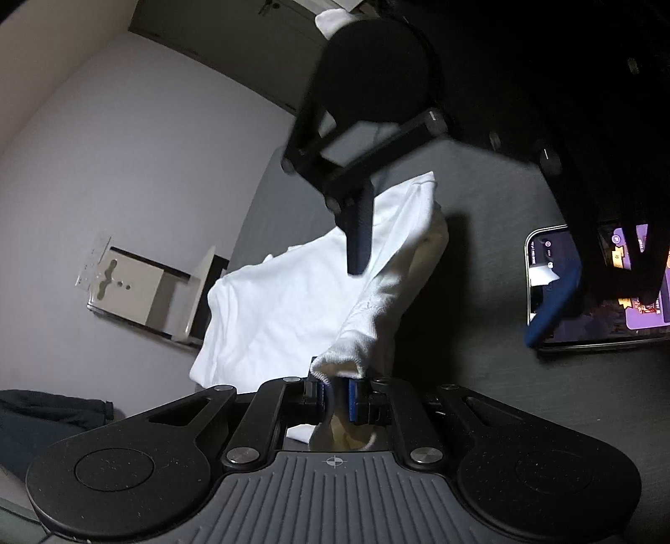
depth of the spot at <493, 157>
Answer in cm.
Approx. 20.7 centimetres.
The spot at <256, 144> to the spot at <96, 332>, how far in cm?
Approx. 159.5 centimetres.
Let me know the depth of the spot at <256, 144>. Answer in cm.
Approx. 202.3 centimetres.
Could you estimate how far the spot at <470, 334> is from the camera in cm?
Approx. 17.7 centimetres.
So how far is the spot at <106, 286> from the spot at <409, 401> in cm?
Approx. 166.8 centimetres.
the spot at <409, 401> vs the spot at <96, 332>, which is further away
The spot at <96, 332>.
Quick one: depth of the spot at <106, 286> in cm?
Approx. 128.5 centimetres.
